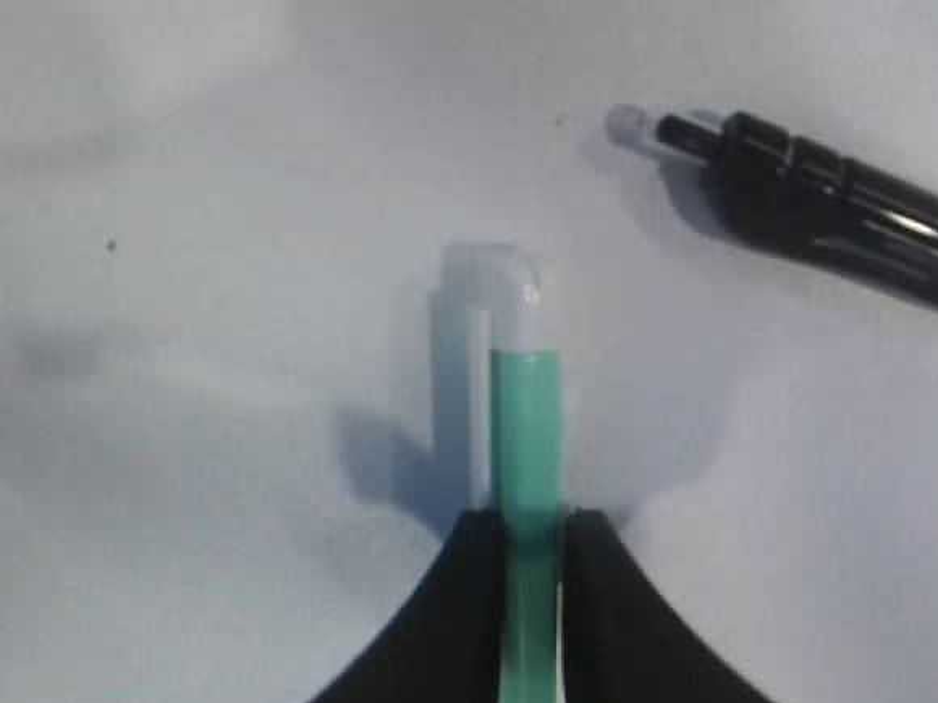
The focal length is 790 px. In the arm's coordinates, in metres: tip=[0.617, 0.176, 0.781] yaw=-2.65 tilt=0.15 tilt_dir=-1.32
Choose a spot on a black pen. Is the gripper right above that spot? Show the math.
Black pen: pixel (856, 233)
Going straight down, the gripper lands at: (534, 571)
Gap right in the picture: about 0.045 m
Gap up in the picture: about 0.051 m
Picture right, in the arm's axes = (cos(yaw), sin(yaw)) = (cos(-2.65), sin(-2.65)) = (-0.882, -0.472)
Picture up, in the arm's axes = (-sin(yaw), cos(yaw)) = (0.472, -0.882)
Move = gap right * picture right + gap up * picture up = 0.045 * (-0.882, -0.472) + 0.051 * (0.472, -0.882) = (-0.016, -0.066) m
New position = tip + move = (0.617, 0.176) + (-0.016, -0.066) = (0.601, 0.110) m
Distance to move = sqrt((-0.016)^2 + (-0.066)^2) = 0.068 m
Lined up (within 0.02 m)? 0.068 >= 0.02, so no
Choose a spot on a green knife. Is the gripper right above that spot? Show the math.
Green knife: pixel (526, 485)
Going straight down, the gripper lands at: (534, 571)
Gap right in the picture: about -0.001 m
Gap up in the picture: about 0.014 m
Picture right, in the arm's axes = (cos(yaw), sin(yaw)) = (cos(-2.65), sin(-2.65)) = (-0.882, -0.472)
Picture up, in the arm's axes = (-sin(yaw), cos(yaw)) = (0.472, -0.882)
Move = gap right * picture right + gap up * picture up = -0.001 * (-0.882, -0.472) + 0.014 * (0.472, -0.882) = (0.007, -0.012) m
New position = tip + move = (0.617, 0.176) + (0.007, -0.012) = (0.624, 0.164) m
Distance to move = sqrt(0.007^2 + (-0.012)^2) = 0.014 m
Lined up (within 0.02 m)? 0.014 < 0.02, so yes
